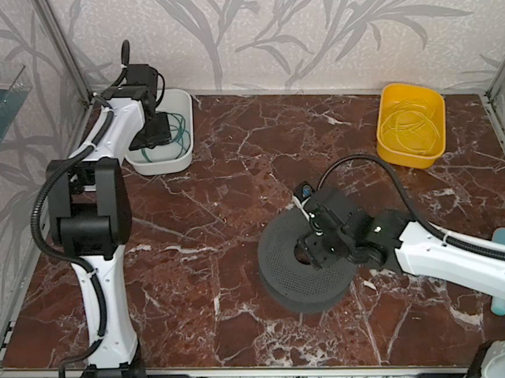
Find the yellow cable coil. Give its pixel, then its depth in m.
(413, 125), 1.135 m
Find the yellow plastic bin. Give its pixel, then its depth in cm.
(410, 129), 113.4 cm
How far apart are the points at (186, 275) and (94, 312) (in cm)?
30.0
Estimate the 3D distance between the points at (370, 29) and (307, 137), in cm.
32.9
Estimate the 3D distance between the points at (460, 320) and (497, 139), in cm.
51.2
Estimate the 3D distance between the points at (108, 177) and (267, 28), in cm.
67.4
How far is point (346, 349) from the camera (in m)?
0.81
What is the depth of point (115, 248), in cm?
59.8
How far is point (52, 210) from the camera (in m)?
0.57
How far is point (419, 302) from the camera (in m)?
0.87
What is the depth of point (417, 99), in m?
1.18
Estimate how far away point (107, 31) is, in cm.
111.4
